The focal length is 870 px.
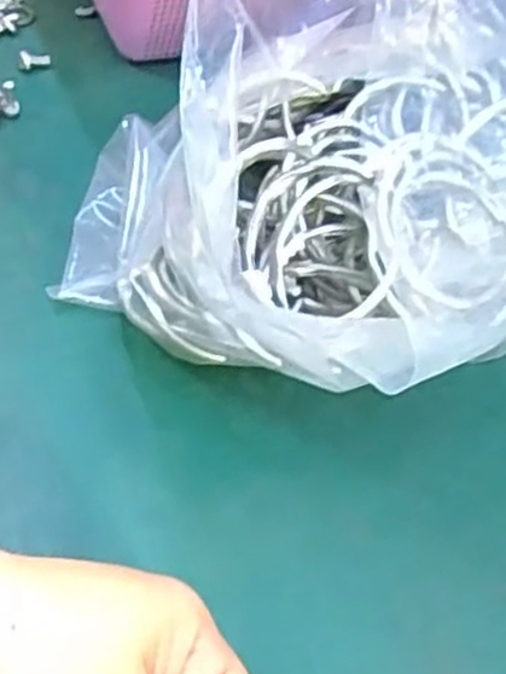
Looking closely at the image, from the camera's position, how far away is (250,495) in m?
0.33

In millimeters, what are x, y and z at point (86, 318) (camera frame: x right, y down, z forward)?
(-73, -8, 374)

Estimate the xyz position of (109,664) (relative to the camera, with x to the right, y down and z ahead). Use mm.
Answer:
(-35, 80, 211)

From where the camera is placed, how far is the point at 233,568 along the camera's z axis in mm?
314

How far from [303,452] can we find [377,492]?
31mm

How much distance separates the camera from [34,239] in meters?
0.40

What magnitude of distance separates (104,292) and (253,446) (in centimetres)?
9.5

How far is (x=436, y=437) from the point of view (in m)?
0.37

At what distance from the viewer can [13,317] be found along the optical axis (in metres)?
0.37

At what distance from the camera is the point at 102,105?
1.531ft

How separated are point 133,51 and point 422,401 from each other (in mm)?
261

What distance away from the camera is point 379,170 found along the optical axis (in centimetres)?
34.1

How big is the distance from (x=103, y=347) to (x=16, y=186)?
10.9 cm

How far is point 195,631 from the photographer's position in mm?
240

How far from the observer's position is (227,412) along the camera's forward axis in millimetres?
356

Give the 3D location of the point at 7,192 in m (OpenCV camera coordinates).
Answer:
(-0.121, -0.071, 0.416)

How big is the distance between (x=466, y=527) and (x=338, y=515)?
0.05 m

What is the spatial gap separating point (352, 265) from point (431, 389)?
0.229 ft
